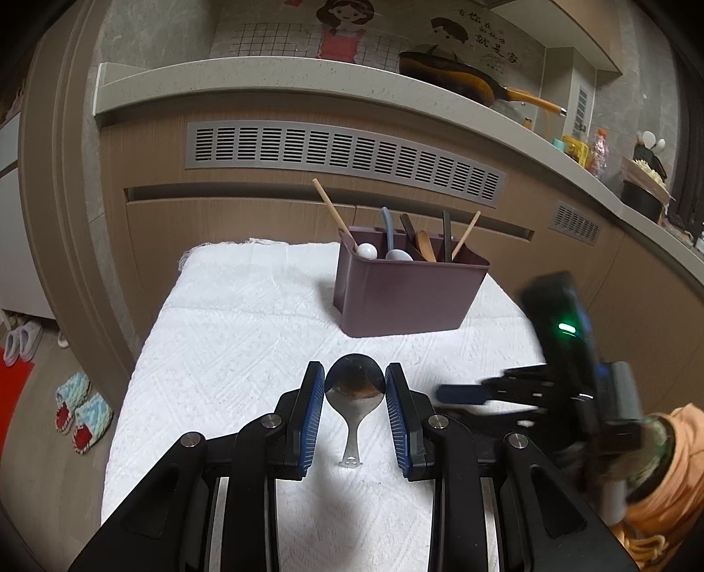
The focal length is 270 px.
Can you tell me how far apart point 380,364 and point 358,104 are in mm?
382

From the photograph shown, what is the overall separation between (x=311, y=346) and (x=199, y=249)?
286mm

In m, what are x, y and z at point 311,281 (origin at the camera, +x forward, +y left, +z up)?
(0.401, 0.062, 0.024)

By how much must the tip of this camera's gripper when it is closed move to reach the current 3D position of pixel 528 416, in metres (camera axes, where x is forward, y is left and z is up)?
(0.000, -0.110, -0.039)

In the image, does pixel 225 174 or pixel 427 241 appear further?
pixel 225 174

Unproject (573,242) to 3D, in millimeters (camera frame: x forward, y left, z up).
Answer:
(577, -639, 159)

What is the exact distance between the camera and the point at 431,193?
0.455 metres

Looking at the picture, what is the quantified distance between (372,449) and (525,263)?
611 millimetres

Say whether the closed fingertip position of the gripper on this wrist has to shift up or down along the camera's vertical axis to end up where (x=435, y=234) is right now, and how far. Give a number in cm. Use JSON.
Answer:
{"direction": "up", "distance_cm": 12.5}

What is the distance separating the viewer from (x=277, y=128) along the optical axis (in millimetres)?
348

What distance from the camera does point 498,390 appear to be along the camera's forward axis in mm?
190

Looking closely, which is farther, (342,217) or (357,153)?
(342,217)

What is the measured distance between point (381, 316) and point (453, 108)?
1.175 feet

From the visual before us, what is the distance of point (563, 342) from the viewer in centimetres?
10.2

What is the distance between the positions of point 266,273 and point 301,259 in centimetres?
7.0

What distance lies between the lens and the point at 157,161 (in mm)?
328

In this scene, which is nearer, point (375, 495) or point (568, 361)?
point (568, 361)

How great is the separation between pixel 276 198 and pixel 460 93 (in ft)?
1.784

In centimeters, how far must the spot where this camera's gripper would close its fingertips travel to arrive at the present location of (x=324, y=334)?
18.8

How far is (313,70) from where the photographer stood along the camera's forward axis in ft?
0.930

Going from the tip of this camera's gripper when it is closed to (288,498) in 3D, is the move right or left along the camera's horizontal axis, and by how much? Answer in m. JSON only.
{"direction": "left", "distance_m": 0.049}

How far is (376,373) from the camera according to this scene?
11.7 centimetres

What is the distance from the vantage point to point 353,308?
11.77 inches

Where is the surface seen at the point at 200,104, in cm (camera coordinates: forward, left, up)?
(29.4, 24.1, 30.4)

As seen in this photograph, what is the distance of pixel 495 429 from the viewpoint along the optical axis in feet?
0.451

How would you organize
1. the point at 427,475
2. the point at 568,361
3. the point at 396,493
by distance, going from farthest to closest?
1. the point at 396,493
2. the point at 568,361
3. the point at 427,475

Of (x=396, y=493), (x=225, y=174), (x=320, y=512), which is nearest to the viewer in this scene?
(x=320, y=512)
